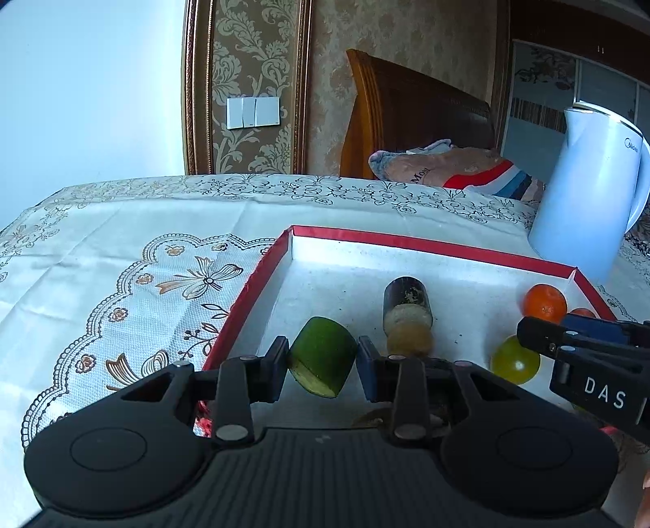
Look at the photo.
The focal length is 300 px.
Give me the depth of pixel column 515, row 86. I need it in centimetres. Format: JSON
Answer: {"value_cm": 250.6}
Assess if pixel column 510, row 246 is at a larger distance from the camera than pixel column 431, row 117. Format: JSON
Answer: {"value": false}
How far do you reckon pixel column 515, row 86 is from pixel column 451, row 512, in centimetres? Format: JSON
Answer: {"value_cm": 396.6}
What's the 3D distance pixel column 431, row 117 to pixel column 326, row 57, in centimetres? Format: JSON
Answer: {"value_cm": 69.9}
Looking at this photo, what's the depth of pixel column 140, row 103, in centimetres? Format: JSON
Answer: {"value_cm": 58.4}
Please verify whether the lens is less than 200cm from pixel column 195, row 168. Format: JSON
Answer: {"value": true}
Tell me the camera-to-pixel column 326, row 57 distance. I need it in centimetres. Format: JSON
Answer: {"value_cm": 90.6}
